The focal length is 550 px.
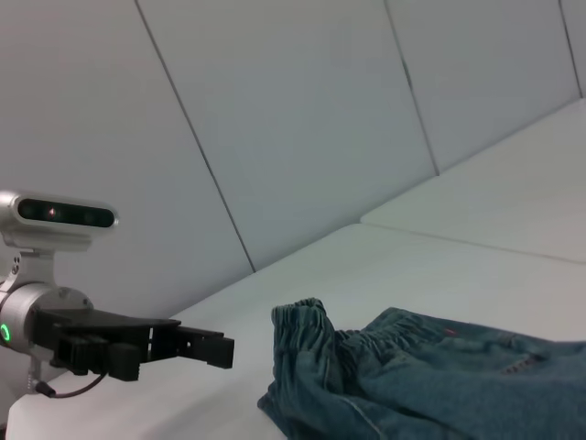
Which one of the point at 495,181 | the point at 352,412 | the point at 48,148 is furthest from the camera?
the point at 495,181

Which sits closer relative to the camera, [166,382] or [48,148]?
[166,382]

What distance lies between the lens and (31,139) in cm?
77.9

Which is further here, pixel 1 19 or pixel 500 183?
pixel 500 183

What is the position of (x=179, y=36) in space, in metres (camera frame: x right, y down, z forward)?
(-0.176, -0.276, 0.832)

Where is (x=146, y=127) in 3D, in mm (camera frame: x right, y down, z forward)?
(-228, -140, 835)

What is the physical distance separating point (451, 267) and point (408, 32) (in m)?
0.490

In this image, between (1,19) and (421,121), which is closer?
(1,19)

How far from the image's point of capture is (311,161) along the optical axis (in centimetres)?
94.7

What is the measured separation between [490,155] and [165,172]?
23.32 inches

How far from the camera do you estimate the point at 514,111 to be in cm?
109.2

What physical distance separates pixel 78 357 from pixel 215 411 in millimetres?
195

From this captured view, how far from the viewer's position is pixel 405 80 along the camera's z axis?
987 mm

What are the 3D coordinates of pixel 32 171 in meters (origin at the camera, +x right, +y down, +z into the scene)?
(-0.373, -0.069, 0.786)

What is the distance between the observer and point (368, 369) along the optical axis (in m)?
0.491

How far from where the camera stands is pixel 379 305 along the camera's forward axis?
25.51 inches

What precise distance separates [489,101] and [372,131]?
25.8cm

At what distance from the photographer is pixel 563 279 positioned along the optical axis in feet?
1.813

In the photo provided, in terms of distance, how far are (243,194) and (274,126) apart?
12.4 cm

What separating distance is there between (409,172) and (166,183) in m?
0.444

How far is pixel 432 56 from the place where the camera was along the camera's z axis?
1.000 meters

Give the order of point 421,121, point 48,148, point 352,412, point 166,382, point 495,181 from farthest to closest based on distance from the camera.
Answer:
1. point 421,121
2. point 495,181
3. point 48,148
4. point 166,382
5. point 352,412

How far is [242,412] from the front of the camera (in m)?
0.545
